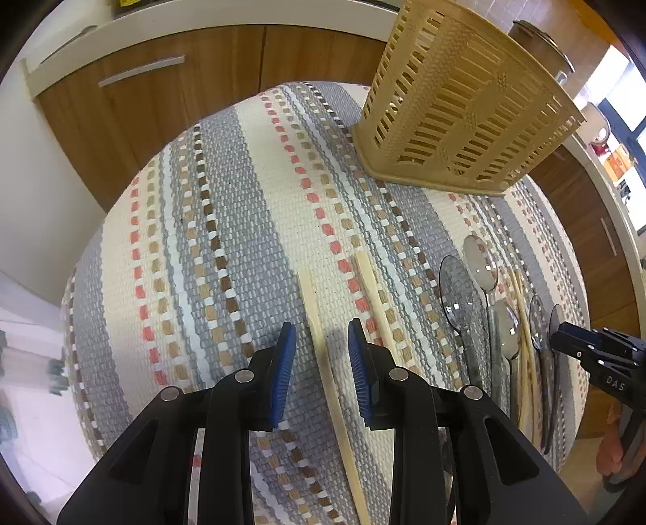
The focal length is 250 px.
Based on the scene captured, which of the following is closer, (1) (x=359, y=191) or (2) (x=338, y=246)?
(2) (x=338, y=246)

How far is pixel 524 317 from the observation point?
0.165 m

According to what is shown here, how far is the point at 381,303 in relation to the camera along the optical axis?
14.6 cm

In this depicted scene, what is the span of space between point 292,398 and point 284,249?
0.085 metres

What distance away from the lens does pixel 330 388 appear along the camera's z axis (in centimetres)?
12.3

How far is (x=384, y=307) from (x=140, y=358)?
5.86 inches

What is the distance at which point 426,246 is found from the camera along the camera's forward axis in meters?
0.169

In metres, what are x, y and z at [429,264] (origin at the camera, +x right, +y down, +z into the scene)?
(0.076, -0.002, 0.164)

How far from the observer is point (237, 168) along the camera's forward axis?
16.2 cm

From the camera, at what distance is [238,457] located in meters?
0.041

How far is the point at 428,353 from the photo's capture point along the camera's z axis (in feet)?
0.461

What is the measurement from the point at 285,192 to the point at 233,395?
5.21 inches

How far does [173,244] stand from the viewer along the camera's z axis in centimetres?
13.3

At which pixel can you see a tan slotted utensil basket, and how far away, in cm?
(464, 109), 11.3 cm

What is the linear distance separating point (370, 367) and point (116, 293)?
0.149 metres

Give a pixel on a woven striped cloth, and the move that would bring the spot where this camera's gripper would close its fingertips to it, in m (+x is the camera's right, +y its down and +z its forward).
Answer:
(242, 210), offset (-0.051, -0.071, 0.020)

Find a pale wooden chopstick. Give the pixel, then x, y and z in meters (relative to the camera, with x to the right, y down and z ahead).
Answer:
[315,324], at (-0.004, 0.031, 0.135)

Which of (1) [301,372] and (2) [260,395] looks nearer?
(2) [260,395]

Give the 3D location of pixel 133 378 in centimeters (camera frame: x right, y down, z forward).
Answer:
(-10.8, 6.3, 10.1)

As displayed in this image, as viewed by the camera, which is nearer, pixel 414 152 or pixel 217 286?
pixel 217 286
